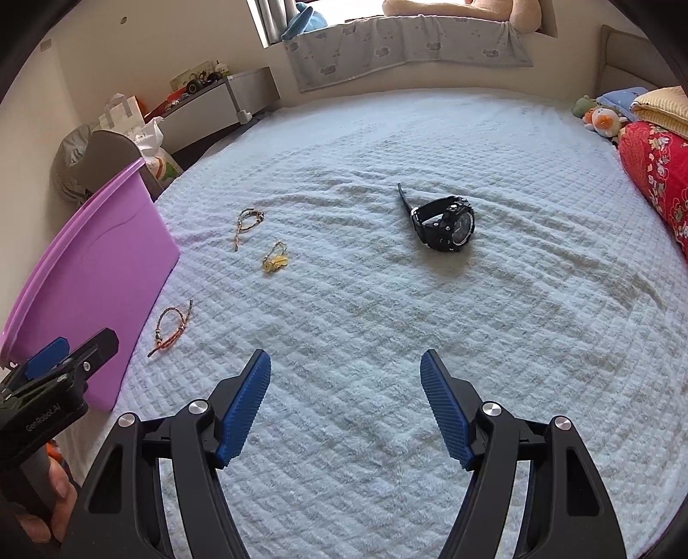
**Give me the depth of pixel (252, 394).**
I'd say 3.6 inches.

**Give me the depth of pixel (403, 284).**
I'd say 10.0 inches.

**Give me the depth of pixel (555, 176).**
I'd say 13.0 inches.

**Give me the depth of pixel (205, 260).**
I'd say 14.1 inches.

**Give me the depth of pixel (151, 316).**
I'd say 12.4 inches.

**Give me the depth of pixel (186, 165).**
I'd say 37.0 inches.

